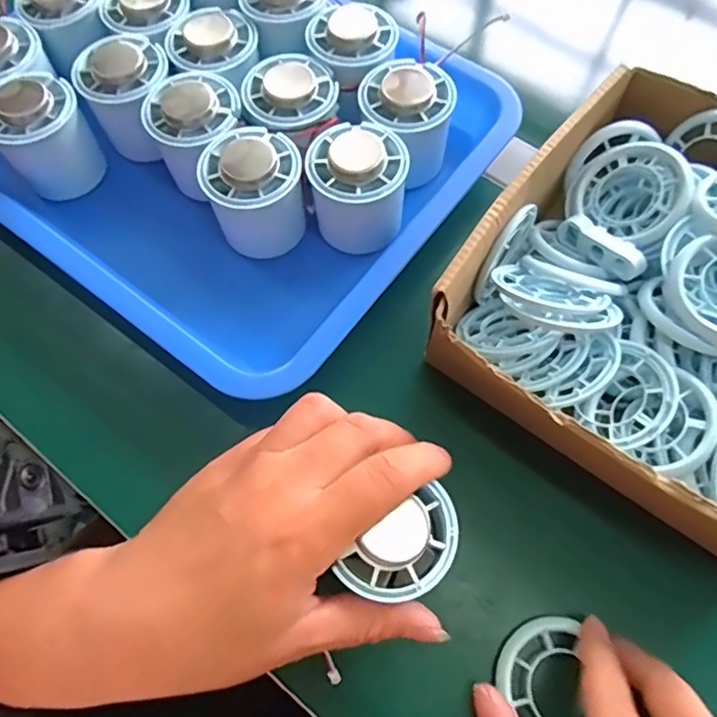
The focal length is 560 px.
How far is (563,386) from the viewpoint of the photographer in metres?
0.270

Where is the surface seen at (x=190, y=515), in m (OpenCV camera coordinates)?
(-0.066, 0.061, 0.221)

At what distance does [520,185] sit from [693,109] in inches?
4.82

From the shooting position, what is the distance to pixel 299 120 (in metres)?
0.319

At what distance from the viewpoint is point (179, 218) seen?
0.386 metres

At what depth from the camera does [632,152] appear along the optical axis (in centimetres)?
30.1

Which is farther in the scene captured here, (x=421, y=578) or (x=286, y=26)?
(x=286, y=26)

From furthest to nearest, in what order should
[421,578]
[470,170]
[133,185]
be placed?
[133,185] > [470,170] > [421,578]

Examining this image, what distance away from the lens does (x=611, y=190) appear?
32.1cm

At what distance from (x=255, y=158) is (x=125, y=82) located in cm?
10.2

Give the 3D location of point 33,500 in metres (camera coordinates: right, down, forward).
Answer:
(-0.139, 0.061, 0.242)

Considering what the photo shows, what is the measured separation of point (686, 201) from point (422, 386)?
16.3cm

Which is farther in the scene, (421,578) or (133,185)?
(133,185)

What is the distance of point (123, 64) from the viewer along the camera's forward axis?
330 mm

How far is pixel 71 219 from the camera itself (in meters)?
0.373

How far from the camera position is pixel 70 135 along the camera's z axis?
330 millimetres

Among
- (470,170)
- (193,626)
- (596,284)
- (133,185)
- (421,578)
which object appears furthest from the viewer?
(133,185)

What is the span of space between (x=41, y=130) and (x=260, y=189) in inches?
5.21

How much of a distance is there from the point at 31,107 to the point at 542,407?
12.46 inches

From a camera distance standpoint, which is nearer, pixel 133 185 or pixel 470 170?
pixel 470 170

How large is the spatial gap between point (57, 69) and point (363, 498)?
317 mm

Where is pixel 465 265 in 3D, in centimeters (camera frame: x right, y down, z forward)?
(4.9, -4.3, 25.9)

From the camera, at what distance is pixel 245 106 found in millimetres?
325
